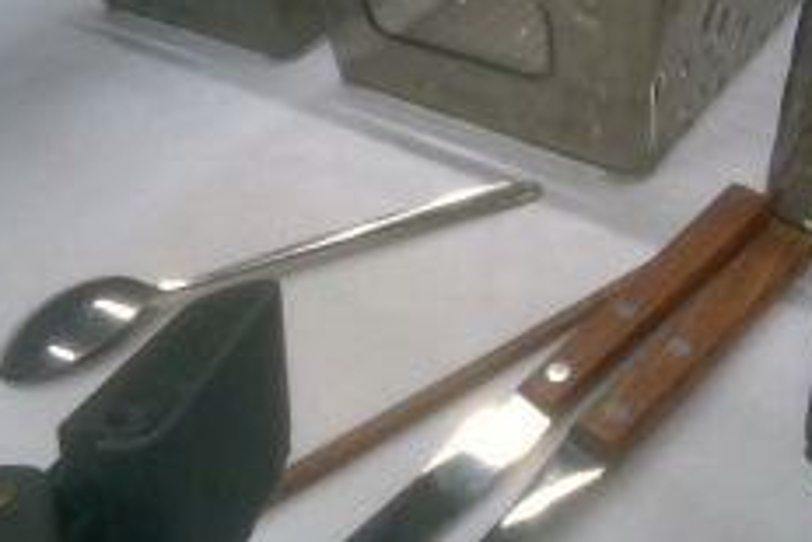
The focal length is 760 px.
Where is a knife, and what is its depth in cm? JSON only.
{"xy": [498, 435], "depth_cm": 19.9}
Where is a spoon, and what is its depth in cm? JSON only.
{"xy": [85, 316], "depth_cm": 24.6}
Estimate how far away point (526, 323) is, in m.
0.226
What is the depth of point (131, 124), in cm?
32.9
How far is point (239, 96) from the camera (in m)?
0.334
